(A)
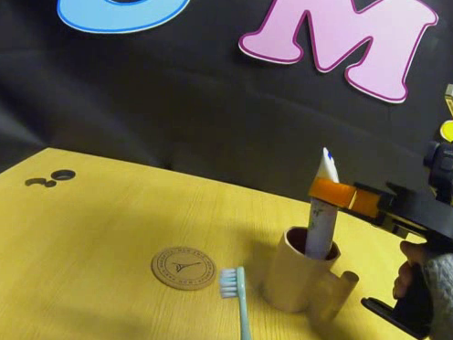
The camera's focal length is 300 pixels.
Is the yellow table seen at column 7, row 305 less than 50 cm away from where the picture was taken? yes
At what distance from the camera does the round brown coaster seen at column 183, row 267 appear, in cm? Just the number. 38.0
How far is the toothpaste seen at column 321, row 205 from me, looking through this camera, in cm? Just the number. 30.8
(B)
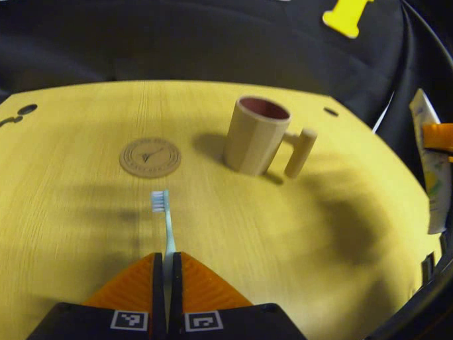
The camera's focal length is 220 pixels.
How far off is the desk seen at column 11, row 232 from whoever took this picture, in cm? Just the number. 14.0
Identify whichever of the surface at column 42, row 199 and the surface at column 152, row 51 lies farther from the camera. surface at column 152, row 51
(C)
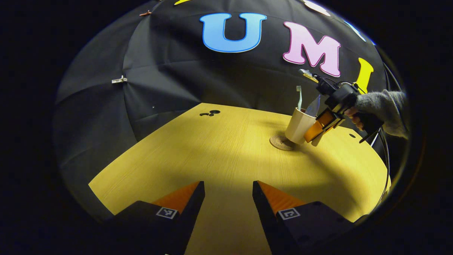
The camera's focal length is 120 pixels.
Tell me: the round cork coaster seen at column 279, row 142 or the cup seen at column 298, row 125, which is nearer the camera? cup
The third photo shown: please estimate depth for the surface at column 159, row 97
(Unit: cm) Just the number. 59.2
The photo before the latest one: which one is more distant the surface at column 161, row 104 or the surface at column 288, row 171 surface at column 161, row 104
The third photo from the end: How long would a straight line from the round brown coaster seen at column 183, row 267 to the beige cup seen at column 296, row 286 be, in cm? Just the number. 15.9
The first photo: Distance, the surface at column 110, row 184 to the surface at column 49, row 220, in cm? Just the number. 16.9
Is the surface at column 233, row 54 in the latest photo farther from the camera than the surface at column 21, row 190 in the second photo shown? yes
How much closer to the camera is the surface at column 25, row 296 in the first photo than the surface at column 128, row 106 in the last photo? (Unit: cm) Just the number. 25.3
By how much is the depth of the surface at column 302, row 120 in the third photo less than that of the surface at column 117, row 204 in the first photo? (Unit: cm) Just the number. 21.9
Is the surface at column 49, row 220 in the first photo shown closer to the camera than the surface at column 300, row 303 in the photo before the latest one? no
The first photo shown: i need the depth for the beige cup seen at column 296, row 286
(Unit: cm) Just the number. 31.0
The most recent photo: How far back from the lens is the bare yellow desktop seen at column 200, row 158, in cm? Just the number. 28.4
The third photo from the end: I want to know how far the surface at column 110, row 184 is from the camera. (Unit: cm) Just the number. 56.1
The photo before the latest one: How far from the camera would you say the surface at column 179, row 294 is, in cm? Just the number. 8.8
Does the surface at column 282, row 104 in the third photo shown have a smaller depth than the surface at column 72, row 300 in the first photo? no
